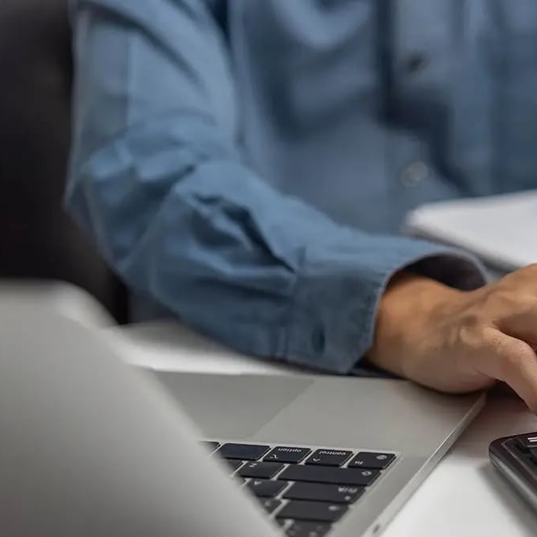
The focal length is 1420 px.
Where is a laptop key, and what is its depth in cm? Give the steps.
Pixel: (329, 475)
Edge pixels: (282, 473), (379, 474)
Size in the image = sqrt((379 - 282)^2 + (474 - 473)^2) = 97 px
Actual size ≈ 3.5 cm
Distance = focal length * actual size / size in the image = 1420 * 3.5 / 97 = 51.2 cm
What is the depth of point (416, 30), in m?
0.913
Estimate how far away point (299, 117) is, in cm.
91.7
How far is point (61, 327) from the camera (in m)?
0.382
